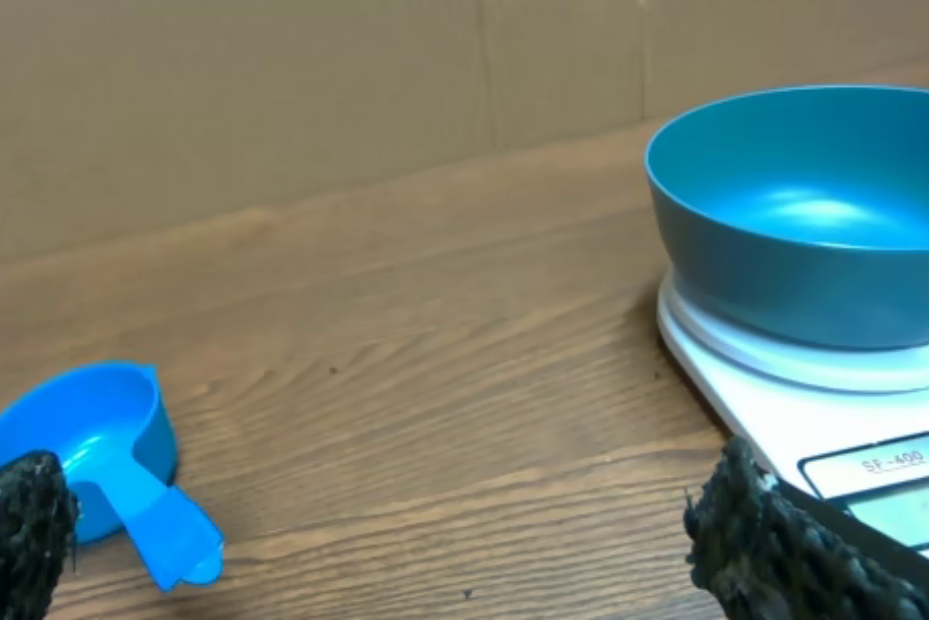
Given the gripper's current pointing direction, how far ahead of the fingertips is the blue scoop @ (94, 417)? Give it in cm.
About 20.8 centimetres, forward only.

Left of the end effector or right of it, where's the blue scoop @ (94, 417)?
Easy: left.

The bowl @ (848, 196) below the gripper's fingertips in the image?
No.

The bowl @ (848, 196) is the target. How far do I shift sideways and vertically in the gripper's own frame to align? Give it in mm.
You'd move 245 millimetres right and 55 millimetres down.

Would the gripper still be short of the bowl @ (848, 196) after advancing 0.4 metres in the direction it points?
No

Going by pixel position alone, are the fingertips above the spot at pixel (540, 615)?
Yes.

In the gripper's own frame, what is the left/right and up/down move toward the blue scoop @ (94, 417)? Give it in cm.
Shift 16.3 centimetres left and 16.2 centimetres down.

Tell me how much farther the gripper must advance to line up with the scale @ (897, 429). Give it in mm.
Estimated 132 millimetres.

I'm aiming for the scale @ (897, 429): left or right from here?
Right, I think.

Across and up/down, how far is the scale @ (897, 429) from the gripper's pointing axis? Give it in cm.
Move 19.8 centimetres right and 10.3 centimetres down.

